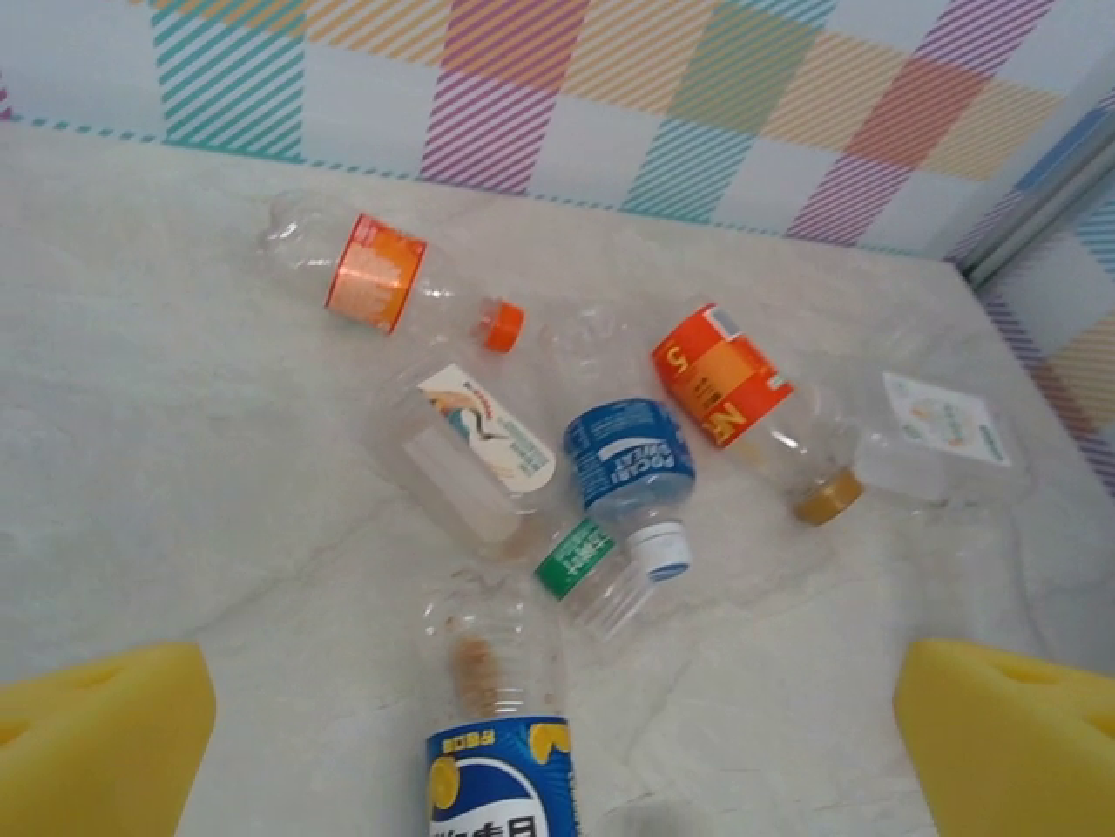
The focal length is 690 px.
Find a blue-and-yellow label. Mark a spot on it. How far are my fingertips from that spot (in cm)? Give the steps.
Where the fingertips would meet: pixel (553, 679), depth ≈ 9.3 cm
Blue-and-yellow label: pixel (504, 776), depth ≈ 24.3 cm
Forward = object depth - fingertip depth = 24.3 - 9.3 = 15.0 cm
Right of the fingertips ≈ -1.6 cm
Down from the fingertips ≈ 9.2 cm
Straight-line distance = sqrt(forward^2 + right^2 + down^2) = sqrt(15.0^2 + (-1.6)^2 + 9.2^2) = 17.7 cm
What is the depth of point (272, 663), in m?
0.295
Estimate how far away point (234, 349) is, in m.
0.378
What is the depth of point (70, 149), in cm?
42.5
